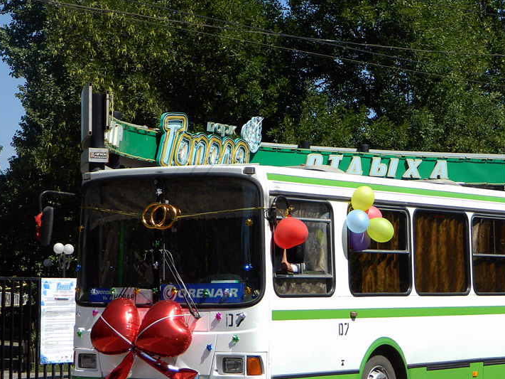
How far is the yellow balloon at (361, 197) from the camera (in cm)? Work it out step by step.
Opposite edges: (363, 185), (363, 211)
True size ≈ 28.7 cm
Size in pixels = 211 - 185 = 26 px
Focal length ≈ 1000 px
Distance = focal length * true size / size in pixels = 1000 * 28.7 / 26 = 1103.8 cm
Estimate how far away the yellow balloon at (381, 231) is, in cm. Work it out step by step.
Opposite edges: (366, 231), (394, 231)
True size ≈ 31.4 cm
Size in pixels = 394 - 366 = 28 px
Distance = focal length * true size / size in pixels = 1000 * 31.4 / 28 = 1121.4 cm
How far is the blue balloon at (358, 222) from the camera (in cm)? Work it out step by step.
Opposite edges: (345, 221), (369, 221)
True size ≈ 26.6 cm
Size in pixels = 369 - 345 = 24 px
Distance = focal length * true size / size in pixels = 1000 * 26.6 / 24 = 1108.3 cm
